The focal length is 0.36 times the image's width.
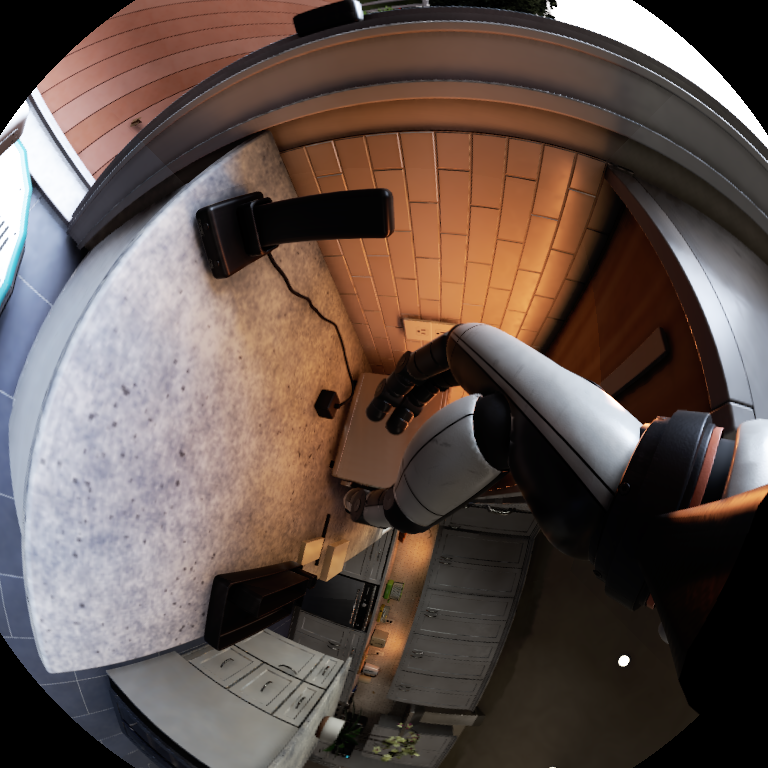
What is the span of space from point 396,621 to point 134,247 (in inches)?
154.11

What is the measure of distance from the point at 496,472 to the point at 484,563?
3.239 meters

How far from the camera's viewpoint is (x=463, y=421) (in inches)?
3.99

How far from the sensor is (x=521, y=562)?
2.372m

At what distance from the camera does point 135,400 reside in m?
0.171

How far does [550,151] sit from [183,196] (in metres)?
0.385

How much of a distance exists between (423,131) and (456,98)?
6.2 centimetres

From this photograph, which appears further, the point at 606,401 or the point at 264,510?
the point at 264,510

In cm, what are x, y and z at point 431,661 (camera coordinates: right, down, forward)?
(55.1, 321.8, 200.2)

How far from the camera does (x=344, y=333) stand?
23.99 inches

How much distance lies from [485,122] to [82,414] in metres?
0.468

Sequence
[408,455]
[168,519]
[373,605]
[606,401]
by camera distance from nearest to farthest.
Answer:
1. [606,401]
2. [408,455]
3. [168,519]
4. [373,605]

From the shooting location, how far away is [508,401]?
0.313ft

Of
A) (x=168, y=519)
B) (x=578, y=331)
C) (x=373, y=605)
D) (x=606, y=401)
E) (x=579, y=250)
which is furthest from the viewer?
(x=373, y=605)

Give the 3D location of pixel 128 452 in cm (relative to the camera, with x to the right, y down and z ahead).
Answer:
(-22.5, 6.0, 16.3)

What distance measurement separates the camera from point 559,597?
74.56 inches

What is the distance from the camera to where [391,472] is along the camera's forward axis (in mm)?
582

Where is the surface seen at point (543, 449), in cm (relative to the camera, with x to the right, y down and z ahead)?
(4.9, 2.0, 7.4)

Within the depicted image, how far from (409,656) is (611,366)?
3650 millimetres

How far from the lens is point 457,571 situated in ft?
8.138

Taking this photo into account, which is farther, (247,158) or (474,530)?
(474,530)

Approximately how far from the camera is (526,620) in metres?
2.105
